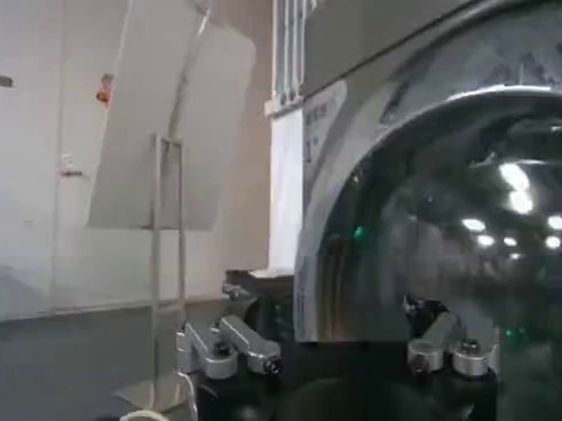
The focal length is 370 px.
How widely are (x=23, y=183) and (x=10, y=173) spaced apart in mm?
98

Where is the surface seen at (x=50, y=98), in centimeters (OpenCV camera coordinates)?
(-167.7, -81.6, 288.8)

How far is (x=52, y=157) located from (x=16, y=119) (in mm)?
322

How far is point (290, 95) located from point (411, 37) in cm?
172.4

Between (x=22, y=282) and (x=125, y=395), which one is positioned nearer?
(x=125, y=395)

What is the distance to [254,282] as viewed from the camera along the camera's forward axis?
1.866 meters

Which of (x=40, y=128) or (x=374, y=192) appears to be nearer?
(x=374, y=192)

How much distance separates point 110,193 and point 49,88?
77.99 inches

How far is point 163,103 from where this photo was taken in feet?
4.864

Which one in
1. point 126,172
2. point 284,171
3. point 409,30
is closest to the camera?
point 409,30

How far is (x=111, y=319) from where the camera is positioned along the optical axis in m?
2.769

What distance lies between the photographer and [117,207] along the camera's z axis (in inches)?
57.81

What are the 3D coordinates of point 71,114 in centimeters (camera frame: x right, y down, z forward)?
(-156.7, -71.8, 295.2)

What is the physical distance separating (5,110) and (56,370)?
1919 mm

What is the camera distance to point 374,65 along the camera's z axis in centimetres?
43.9

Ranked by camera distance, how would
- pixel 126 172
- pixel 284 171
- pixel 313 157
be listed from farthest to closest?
pixel 284 171 > pixel 126 172 > pixel 313 157

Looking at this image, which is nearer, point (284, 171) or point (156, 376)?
point (156, 376)

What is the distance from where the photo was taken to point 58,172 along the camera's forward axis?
2.907 meters

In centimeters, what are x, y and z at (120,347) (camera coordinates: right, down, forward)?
(-87.9, 75.5, 212.6)

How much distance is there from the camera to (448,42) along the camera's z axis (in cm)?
34.5

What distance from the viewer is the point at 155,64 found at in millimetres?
1415

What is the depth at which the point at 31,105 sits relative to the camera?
2829 mm

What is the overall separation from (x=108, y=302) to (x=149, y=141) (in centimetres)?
203.6
